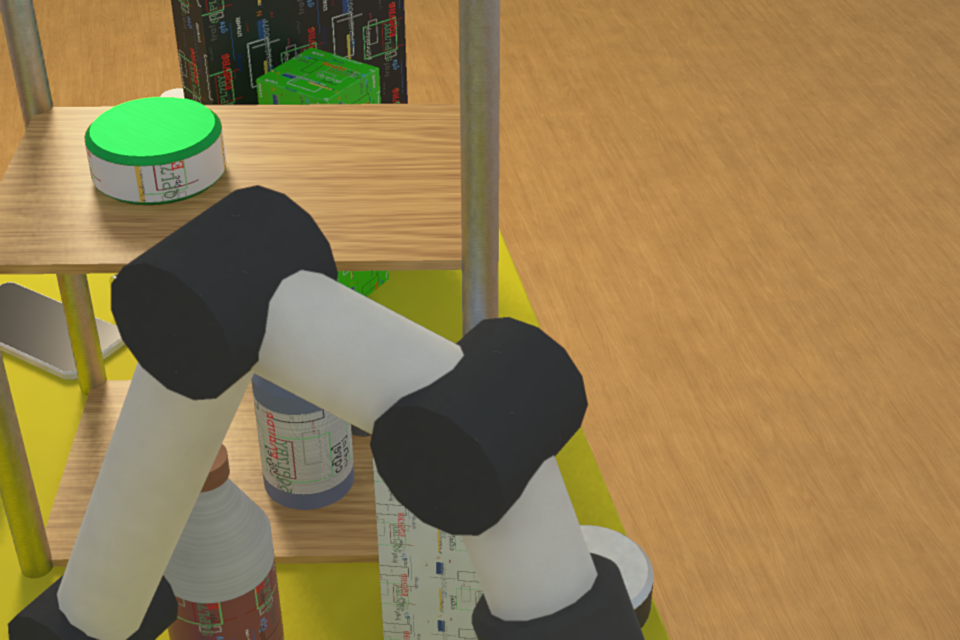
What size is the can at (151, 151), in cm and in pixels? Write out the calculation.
Real size ≈ 8.2 cm
Edge pixels: (88, 159), (223, 142)
Size in the image = √((223 - 88)² + (159 - 142)²) = 136 px
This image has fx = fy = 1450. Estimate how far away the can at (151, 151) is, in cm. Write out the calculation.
Distance = focal length × real size / size in the image = 1450 × 8.2 / 136 = 87.4 cm
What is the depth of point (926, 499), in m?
2.022
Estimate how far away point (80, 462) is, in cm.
106.3
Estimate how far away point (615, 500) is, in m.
2.022
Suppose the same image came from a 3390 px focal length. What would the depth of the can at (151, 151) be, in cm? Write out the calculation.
Distance = focal length × real size / size in the image = 3390 × 8.2 / 136 = 204.4 cm
